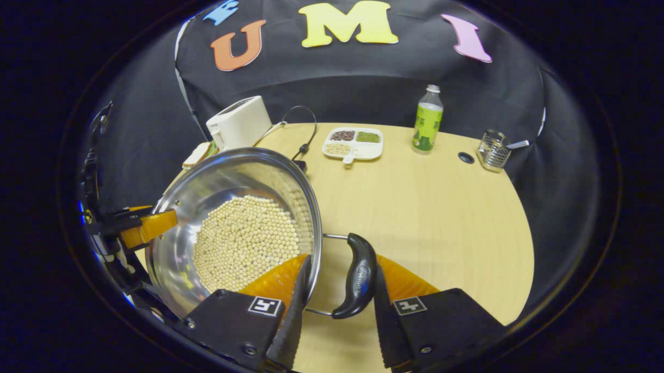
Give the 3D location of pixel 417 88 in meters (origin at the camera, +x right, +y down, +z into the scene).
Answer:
(0.316, -0.419, 0.497)

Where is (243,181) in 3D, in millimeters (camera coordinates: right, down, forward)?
(-137, -9, 245)

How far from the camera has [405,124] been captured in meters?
0.636

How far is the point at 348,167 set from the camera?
42.6 cm

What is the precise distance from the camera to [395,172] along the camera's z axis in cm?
39.4

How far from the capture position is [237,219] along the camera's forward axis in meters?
0.229

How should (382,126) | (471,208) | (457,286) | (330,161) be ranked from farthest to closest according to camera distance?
(382,126) > (330,161) > (471,208) > (457,286)

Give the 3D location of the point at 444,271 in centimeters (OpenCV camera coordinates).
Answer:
(18.1, 15.6, 20.6)

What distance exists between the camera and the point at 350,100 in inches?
24.06

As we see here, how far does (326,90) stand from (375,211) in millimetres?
567

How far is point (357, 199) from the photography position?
1.159ft

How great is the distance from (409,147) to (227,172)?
45.8cm

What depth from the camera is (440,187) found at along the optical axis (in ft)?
1.112

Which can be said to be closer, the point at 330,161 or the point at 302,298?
the point at 302,298

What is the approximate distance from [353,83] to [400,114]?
233 mm

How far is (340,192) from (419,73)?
0.570m

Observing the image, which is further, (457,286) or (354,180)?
(354,180)

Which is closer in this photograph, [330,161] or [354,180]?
[354,180]

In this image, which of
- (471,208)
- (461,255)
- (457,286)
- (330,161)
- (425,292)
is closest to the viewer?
(425,292)

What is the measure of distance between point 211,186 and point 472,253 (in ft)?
1.530

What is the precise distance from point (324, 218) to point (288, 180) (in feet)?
0.521

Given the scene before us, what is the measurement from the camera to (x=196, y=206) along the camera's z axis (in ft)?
0.743

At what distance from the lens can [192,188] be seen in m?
0.218
